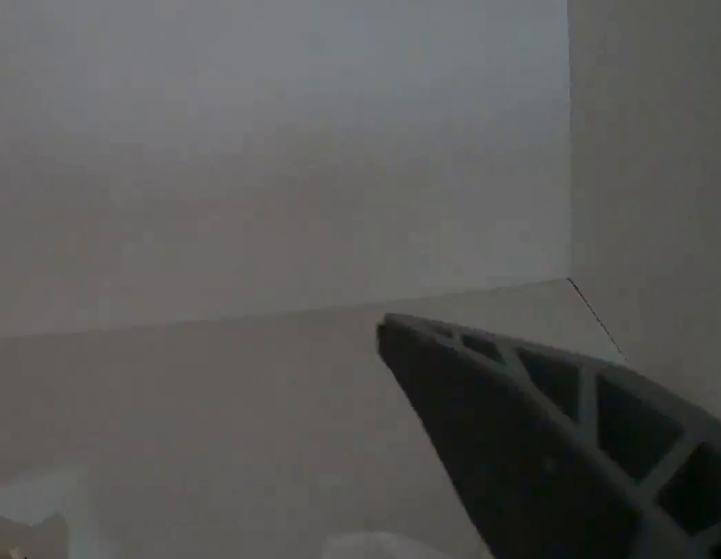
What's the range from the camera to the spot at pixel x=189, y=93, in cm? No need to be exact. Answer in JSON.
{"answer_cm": 46}
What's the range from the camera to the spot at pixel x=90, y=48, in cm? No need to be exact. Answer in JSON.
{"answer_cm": 43}
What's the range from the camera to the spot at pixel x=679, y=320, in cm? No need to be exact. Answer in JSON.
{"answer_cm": 41}
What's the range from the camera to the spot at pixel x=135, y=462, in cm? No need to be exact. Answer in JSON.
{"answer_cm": 44}
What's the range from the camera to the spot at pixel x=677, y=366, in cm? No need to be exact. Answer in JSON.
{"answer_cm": 43}
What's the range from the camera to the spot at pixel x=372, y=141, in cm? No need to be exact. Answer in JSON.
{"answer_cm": 50}
